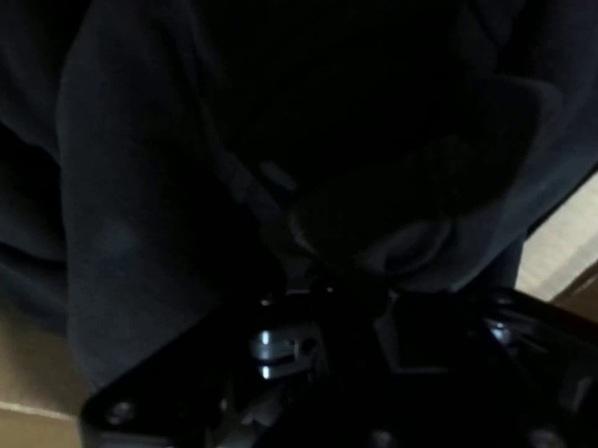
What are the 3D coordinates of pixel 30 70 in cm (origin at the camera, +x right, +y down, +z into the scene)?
(-9.8, -5.6, 16.0)

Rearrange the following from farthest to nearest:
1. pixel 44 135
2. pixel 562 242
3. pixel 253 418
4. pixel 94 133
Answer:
1. pixel 562 242
2. pixel 44 135
3. pixel 94 133
4. pixel 253 418

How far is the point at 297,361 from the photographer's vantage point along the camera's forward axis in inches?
4.90

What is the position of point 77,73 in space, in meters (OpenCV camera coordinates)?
(-0.067, -0.045, 0.134)

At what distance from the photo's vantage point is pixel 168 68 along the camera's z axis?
0.13m

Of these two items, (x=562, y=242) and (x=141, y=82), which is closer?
(x=141, y=82)

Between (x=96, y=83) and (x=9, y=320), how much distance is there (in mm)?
177

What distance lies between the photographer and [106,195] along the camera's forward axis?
142 mm

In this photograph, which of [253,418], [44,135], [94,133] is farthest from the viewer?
[44,135]

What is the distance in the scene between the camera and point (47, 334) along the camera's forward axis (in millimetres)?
248

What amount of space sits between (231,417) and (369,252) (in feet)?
0.18

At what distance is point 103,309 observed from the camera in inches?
6.15

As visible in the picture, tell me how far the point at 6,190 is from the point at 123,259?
0.07 metres

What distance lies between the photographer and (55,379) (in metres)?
0.24

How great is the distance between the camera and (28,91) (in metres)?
0.17

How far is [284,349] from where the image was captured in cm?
12.1

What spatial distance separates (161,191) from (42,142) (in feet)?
0.24

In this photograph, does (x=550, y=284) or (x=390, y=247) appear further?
(x=550, y=284)

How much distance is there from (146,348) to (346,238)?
8.3 cm

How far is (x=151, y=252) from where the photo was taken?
147mm

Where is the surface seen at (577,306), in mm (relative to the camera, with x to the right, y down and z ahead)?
(135, 40, 232)

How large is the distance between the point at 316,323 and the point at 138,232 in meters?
0.07

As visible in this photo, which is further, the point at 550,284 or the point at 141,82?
the point at 550,284
